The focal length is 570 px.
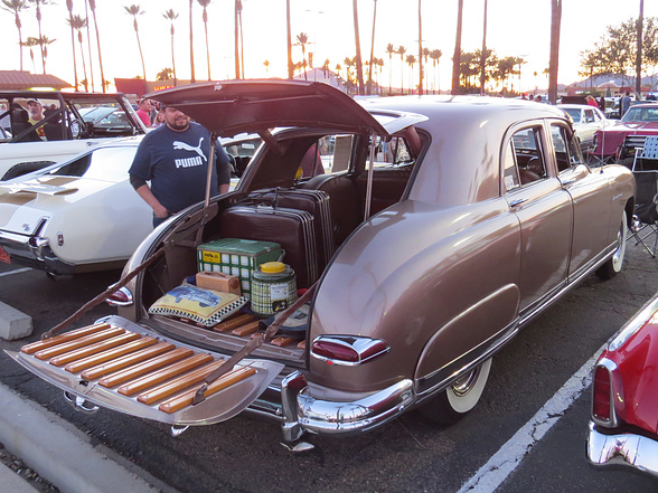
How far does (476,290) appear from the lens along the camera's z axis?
2807 millimetres

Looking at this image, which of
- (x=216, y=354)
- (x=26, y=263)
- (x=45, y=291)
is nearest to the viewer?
(x=216, y=354)

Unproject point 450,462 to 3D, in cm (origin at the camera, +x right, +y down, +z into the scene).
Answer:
(60, 107, 283)

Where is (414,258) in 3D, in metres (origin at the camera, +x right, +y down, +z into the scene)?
(0.39, 0.06, 2.56)

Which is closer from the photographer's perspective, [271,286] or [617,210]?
[271,286]

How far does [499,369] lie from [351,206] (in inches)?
61.0

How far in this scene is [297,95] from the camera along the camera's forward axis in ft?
9.33

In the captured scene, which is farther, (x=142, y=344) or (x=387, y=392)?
(x=142, y=344)

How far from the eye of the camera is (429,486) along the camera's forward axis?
8.71ft

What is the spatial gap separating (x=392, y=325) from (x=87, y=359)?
4.78 ft

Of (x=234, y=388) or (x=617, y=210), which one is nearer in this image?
(x=234, y=388)

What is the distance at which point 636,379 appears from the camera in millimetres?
2071

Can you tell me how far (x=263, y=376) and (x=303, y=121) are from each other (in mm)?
1566

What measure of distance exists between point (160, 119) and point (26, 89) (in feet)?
9.71

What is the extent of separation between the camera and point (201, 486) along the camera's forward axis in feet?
8.84

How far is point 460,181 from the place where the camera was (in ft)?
9.88

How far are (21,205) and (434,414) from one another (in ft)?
12.6

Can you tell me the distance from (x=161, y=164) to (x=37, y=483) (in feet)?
8.22

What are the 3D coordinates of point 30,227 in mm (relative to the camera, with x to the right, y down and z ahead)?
(-2378, -152, 4553)

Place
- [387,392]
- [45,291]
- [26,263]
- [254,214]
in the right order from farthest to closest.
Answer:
[45,291], [26,263], [254,214], [387,392]

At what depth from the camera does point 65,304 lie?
5.19 metres

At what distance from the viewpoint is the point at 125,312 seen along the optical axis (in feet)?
11.1

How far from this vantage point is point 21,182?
5.46 metres
